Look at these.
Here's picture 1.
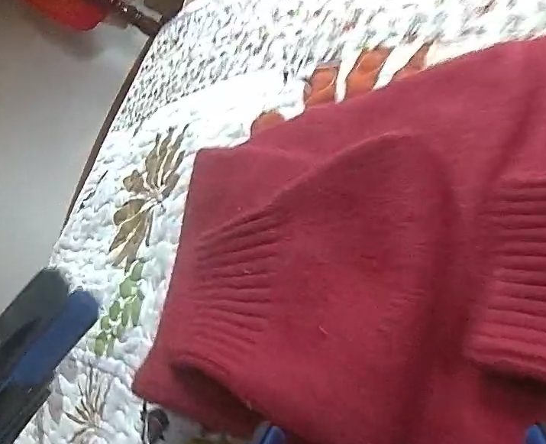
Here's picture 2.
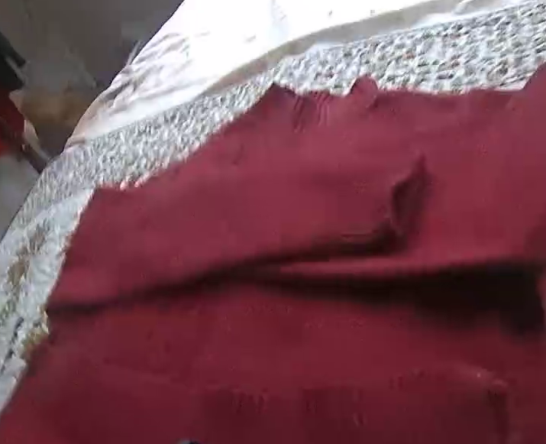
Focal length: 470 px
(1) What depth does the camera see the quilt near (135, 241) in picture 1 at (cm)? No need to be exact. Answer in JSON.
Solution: {"result_cm": 40}
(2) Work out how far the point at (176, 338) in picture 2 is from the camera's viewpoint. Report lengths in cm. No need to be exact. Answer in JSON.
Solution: {"result_cm": 33}
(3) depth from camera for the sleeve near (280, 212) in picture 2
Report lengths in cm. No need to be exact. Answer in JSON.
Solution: {"result_cm": 35}
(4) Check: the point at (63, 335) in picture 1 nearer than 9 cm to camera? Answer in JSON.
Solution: {"result": false}
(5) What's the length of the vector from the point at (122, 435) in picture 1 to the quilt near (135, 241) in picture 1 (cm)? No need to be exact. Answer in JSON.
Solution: {"result_cm": 16}
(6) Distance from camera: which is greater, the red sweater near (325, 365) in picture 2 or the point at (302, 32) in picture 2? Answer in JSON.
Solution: {"result": "point at (302, 32) in picture 2"}
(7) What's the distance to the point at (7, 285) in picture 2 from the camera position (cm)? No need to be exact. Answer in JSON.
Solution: {"result_cm": 67}
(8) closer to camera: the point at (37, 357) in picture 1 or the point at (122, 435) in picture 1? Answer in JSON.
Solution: {"result": "point at (37, 357) in picture 1"}
